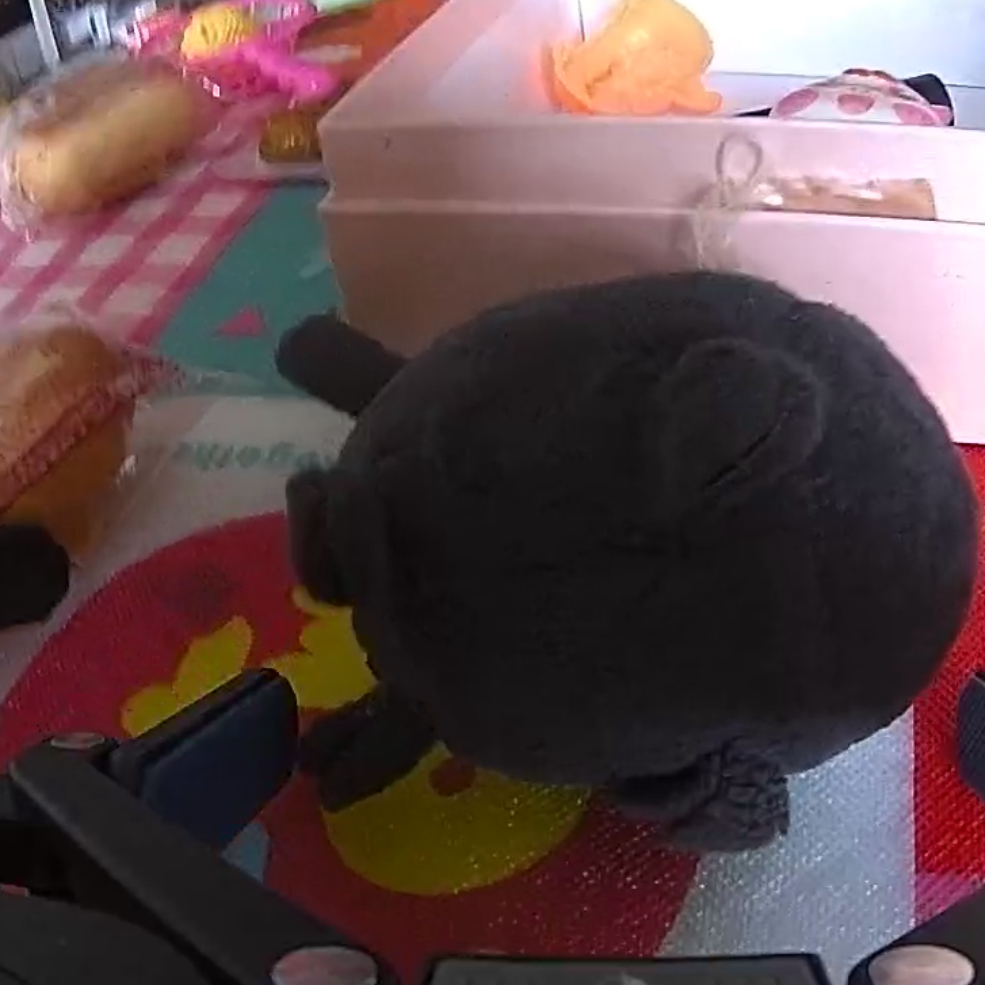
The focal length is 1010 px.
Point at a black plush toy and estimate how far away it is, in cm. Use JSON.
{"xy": [665, 527], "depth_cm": 10.3}
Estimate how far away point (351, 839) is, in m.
0.143
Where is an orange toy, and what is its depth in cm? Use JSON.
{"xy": [638, 53], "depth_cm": 30.6}
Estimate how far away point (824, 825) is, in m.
0.139
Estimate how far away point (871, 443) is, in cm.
10.8
